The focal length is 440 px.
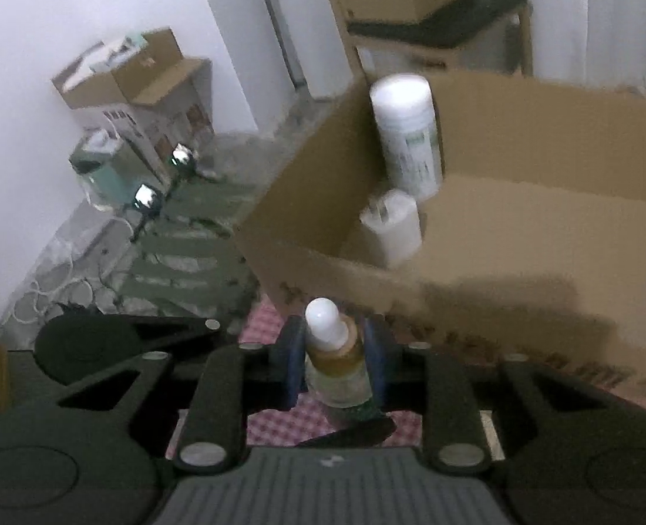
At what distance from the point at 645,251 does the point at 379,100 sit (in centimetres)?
26.7

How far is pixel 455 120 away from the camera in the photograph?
37.6 centimetres

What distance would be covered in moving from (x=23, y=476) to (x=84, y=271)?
141.0 cm

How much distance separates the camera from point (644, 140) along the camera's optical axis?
0.287 m

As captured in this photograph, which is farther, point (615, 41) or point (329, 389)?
point (615, 41)

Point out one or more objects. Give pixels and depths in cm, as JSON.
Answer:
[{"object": "white jar", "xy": [406, 135], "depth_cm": 35.4}, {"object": "open box", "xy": [562, 217], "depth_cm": 35.3}, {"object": "white cap", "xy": [324, 320], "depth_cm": 13.2}]

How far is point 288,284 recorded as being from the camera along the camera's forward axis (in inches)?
11.59

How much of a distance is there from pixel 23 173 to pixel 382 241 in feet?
4.880

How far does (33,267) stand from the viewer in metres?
1.357

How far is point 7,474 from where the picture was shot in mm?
45

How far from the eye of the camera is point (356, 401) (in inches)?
5.60

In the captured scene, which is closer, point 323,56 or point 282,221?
point 282,221

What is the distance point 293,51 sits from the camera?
1.561m

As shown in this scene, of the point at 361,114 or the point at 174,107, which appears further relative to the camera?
the point at 174,107

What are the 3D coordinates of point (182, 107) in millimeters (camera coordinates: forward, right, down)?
(1415, -493, -535)

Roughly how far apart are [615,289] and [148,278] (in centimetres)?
69.2

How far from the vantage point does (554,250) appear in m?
0.335

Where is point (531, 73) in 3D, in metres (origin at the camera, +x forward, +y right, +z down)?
(1.058, 0.588, -0.523)
